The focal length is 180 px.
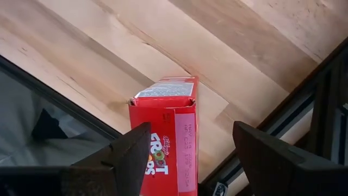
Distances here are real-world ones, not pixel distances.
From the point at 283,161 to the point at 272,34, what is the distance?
0.584 feet

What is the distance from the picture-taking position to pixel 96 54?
0.743 ft

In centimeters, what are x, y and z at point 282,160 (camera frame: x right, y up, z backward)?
(3.8, -2.2, -6.3)

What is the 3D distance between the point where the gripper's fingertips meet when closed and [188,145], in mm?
12

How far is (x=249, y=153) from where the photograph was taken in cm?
8.6

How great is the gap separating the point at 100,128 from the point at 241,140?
0.23 metres

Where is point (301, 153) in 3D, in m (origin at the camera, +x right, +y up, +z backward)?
(0.047, -0.021, -0.066)

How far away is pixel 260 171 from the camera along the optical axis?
77 mm

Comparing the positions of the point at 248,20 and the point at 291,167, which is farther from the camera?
the point at 248,20

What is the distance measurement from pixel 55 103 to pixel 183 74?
194 mm

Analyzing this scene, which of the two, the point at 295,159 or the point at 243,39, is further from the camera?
the point at 243,39

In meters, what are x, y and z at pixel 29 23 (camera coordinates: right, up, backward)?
(-0.187, 0.095, -0.222)

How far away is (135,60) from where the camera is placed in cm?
22.4

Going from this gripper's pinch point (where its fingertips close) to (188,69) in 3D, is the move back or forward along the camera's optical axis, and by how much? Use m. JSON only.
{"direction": "forward", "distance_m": 0.111}

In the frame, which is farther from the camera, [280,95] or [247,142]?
[280,95]

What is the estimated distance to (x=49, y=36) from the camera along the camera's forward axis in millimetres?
225

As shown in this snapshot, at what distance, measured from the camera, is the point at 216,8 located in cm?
19.4

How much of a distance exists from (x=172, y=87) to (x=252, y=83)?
0.12 m

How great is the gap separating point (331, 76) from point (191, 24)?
159 millimetres

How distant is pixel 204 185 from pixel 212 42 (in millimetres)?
209

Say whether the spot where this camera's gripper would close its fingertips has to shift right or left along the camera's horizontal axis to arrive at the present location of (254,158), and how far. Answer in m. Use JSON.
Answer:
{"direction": "right", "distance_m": 0.025}

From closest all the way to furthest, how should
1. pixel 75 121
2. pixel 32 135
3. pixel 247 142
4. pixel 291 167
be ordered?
pixel 291 167 → pixel 247 142 → pixel 75 121 → pixel 32 135

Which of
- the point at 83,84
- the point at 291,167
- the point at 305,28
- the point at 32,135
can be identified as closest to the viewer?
the point at 291,167

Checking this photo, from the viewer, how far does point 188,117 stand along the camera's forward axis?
10.6 cm

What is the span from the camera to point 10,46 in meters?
0.23

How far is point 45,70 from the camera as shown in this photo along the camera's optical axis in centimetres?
24.2

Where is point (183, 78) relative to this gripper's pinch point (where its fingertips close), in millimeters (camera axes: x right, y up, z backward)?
(-3, 41, -96)
